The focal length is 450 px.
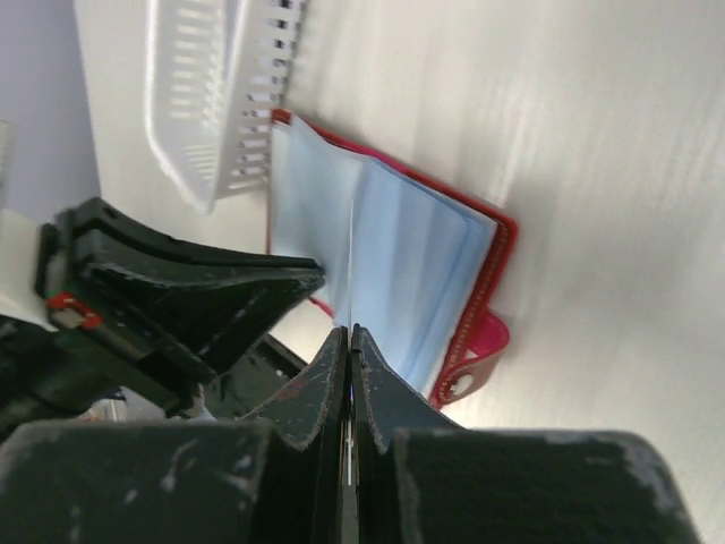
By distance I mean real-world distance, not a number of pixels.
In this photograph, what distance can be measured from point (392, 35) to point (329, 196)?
0.276 ft

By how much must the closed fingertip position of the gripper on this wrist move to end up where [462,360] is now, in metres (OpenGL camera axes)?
(0.049, -0.018, -0.052)

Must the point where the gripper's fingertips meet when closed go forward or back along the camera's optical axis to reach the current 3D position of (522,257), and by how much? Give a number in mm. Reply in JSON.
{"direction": "forward", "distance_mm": 22}

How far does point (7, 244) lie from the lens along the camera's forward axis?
0.559 ft

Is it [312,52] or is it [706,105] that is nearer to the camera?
[706,105]

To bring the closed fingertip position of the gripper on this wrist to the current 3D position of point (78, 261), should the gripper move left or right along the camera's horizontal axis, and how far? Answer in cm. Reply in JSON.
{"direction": "left", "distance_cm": 10.7}

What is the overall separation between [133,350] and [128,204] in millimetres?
383

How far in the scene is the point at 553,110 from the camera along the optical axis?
0.15 meters

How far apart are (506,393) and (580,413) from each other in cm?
3.1

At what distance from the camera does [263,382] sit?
352 millimetres

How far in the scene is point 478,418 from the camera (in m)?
0.20

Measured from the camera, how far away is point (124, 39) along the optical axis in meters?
0.42

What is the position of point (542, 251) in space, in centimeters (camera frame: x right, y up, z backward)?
(6.7, 0.9, -16.5)

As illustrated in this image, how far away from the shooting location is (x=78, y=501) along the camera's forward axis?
0.03 meters

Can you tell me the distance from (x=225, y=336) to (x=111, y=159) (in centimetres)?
40.5

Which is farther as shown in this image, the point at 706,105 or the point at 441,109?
the point at 441,109

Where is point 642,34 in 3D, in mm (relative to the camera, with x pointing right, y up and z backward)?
(82, 70, -128)

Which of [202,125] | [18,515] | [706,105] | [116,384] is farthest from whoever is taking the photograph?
[202,125]

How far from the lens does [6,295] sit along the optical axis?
0.16 meters

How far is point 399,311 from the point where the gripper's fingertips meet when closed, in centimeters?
6.9

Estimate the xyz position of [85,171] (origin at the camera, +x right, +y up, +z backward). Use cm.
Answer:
(-39.6, 14.9, -62.8)

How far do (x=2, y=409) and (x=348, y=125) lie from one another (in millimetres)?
203

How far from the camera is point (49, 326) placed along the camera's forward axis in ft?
0.55

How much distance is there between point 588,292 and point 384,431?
11.7cm

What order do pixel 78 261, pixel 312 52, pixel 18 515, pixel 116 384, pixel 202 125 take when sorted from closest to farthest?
pixel 18 515 < pixel 78 261 < pixel 116 384 < pixel 312 52 < pixel 202 125

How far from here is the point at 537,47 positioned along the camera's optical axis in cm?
15.0

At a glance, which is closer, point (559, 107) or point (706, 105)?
point (706, 105)
